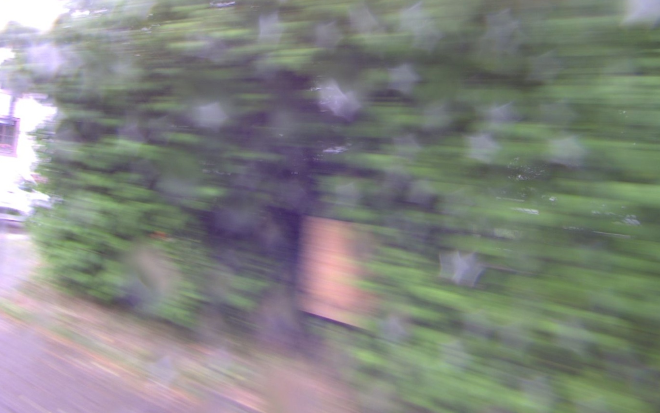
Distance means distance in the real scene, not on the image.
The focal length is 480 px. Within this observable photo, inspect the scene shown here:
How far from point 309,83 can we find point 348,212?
36.5 inches

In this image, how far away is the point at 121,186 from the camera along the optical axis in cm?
384

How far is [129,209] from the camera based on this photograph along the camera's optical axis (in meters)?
3.91

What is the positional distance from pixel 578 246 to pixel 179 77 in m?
2.86

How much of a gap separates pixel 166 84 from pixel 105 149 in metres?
0.71

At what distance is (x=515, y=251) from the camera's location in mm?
2595

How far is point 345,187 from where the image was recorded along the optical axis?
329 cm

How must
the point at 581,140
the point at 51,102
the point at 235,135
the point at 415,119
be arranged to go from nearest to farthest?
the point at 581,140 < the point at 415,119 < the point at 235,135 < the point at 51,102

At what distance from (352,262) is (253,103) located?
1301mm

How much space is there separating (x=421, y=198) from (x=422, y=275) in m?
0.53

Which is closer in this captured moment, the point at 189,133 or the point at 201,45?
the point at 201,45

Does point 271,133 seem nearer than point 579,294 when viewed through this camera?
No

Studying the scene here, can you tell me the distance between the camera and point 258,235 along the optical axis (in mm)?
4614

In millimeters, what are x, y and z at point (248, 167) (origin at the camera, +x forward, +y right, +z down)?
(4311, -746, -339)

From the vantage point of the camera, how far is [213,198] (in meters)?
3.42

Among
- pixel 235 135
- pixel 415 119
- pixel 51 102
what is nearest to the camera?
pixel 415 119

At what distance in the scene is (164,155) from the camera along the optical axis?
3776 millimetres

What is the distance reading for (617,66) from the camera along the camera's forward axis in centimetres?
250

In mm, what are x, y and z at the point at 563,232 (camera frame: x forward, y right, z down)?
(2553, 1205, 131)

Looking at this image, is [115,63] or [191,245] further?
[191,245]

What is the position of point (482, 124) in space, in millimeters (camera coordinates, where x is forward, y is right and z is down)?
(2923, 909, -475)

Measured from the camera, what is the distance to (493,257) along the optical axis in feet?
8.45

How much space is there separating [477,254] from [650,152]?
0.95 metres
